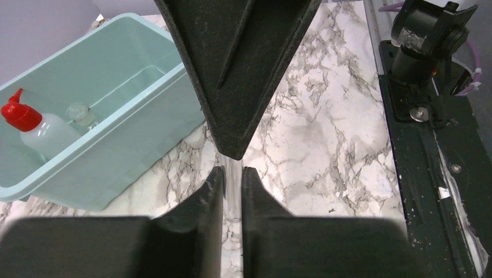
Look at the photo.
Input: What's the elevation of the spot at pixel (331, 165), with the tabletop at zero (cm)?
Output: It's 0.0 centimetres up.
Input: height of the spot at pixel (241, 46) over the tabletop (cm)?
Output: It's 29.1 centimetres up.
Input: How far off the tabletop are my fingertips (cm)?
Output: The tips are 22.4 centimetres up.
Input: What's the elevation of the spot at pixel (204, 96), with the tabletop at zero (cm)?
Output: It's 27.6 centimetres up.
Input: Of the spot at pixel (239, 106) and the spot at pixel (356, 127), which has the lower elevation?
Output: It's the spot at pixel (356, 127).
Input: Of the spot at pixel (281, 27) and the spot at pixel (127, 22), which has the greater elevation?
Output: The spot at pixel (281, 27) is higher.
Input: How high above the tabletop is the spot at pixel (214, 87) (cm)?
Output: Its height is 27.9 centimetres.
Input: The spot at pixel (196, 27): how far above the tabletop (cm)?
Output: Its height is 29.9 centimetres.
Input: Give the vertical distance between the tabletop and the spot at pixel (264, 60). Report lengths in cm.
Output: It's 28.5 centimetres up.
